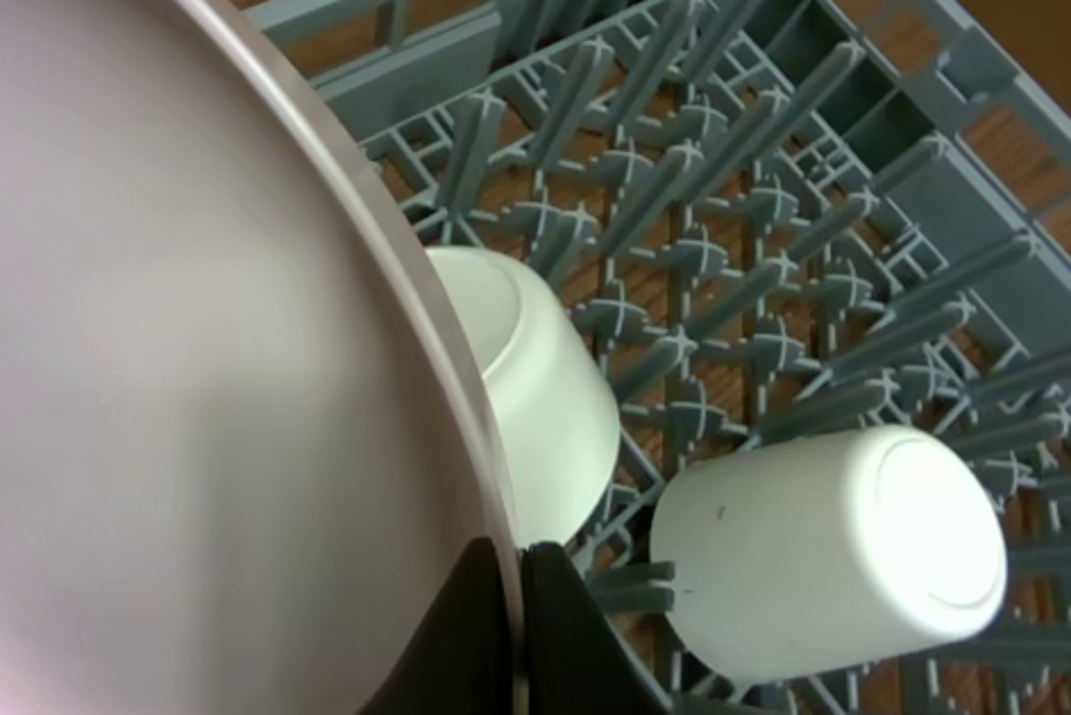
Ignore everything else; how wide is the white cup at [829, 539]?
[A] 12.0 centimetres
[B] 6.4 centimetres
[B]
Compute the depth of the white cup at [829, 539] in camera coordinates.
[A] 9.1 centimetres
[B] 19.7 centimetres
[B]
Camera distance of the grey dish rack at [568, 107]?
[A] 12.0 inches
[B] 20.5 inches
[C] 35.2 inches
[A]
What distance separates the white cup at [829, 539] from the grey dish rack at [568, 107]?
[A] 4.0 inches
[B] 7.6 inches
[B]
